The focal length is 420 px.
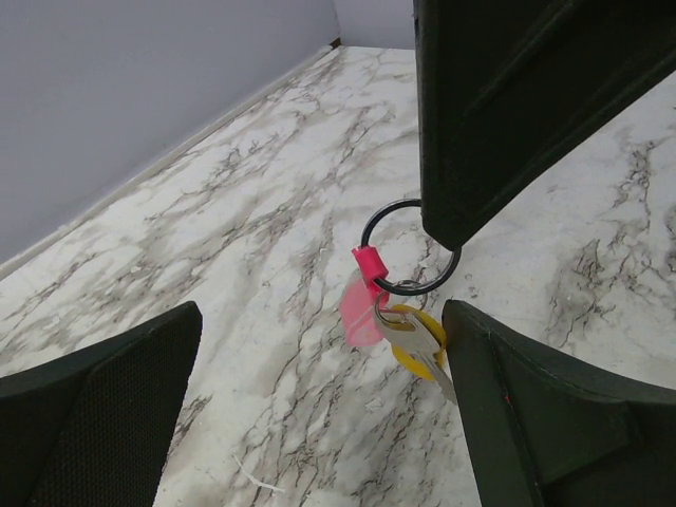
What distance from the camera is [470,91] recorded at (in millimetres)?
97

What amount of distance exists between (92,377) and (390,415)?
0.20m

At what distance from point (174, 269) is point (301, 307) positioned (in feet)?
0.48

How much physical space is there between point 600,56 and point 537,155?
0.078ft

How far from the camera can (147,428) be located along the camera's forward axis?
105mm

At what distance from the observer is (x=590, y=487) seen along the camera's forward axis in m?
0.07

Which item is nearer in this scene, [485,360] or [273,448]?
[485,360]

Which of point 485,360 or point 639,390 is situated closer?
point 639,390

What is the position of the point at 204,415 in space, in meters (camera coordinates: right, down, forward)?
(-0.094, 0.107, 0.281)

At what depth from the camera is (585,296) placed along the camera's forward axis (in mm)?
281

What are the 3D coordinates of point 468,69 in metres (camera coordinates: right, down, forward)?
(0.029, -0.044, 0.095)

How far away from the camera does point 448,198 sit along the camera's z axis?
11.2cm

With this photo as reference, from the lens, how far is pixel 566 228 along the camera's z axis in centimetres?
32.5

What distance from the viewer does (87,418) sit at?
0.264 ft

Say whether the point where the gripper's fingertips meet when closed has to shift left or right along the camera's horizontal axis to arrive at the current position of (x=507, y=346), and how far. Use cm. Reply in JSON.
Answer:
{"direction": "right", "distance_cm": 4.6}

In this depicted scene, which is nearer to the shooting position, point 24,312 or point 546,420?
point 546,420

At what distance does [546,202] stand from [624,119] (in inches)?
5.85

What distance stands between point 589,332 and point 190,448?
0.27 meters

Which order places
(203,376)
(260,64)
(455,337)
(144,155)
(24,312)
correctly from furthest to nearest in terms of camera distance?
1. (260,64)
2. (144,155)
3. (24,312)
4. (203,376)
5. (455,337)

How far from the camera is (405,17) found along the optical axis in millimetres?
659

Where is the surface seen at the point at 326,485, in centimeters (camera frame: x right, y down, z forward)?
(-0.9, 12.9, 23.4)

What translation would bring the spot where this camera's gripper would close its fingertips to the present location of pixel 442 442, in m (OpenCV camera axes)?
(0.065, 0.087, 0.088)

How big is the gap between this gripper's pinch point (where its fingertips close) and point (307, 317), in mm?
174

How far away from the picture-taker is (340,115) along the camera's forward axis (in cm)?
53.9

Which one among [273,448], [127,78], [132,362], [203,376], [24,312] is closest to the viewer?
[132,362]

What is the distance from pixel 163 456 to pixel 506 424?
0.301ft

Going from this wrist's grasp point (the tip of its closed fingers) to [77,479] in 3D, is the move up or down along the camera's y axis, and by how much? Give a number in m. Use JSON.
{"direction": "down", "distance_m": 0.023}
